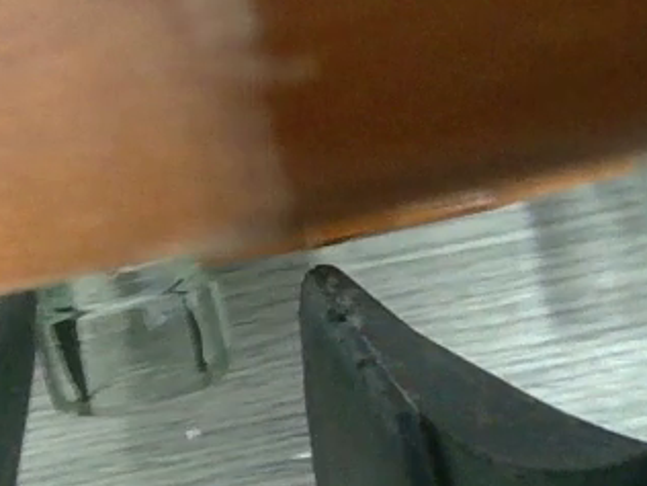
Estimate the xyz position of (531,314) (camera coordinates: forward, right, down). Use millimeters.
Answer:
(170, 37, 13)

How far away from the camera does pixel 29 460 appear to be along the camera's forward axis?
170 millimetres

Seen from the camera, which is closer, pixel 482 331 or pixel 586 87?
pixel 586 87

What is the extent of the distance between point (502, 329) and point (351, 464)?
0.069m

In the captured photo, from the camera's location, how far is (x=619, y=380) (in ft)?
0.559

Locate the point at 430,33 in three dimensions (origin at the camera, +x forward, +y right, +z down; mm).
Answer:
(44, 5, -10)

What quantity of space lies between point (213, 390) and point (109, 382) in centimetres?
2.1

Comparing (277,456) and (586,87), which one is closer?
(586,87)

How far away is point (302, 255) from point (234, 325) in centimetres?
1.8

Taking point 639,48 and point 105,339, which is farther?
point 105,339

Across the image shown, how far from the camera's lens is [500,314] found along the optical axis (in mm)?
170

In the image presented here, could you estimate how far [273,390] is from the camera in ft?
0.559

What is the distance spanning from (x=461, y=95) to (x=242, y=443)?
0.136 metres

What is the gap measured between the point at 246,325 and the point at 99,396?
3.1cm

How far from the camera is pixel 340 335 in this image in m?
0.114

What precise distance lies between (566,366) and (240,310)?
0.195 feet

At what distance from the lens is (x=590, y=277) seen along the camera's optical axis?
0.559ft

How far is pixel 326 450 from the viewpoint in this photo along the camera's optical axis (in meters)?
0.127

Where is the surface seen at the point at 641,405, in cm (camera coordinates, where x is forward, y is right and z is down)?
(17.0, 5.5, 2.8)

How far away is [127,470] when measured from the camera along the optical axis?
17.0 centimetres

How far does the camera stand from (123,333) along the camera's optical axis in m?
0.156
